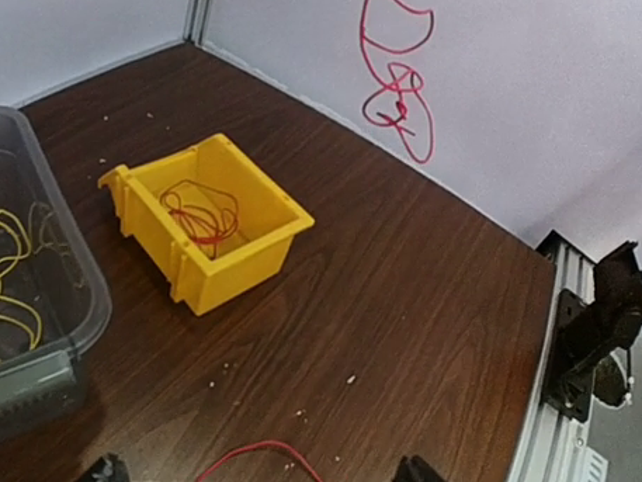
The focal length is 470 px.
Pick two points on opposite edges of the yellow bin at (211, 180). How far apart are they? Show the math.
Real span ≈ 12.9 cm
Edges: (149, 255), (260, 170)
Span in the image = √((260 − 149)² + (255 − 170)²) = 140 px
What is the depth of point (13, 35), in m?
0.52
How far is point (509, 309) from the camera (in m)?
0.51
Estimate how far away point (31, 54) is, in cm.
56.3
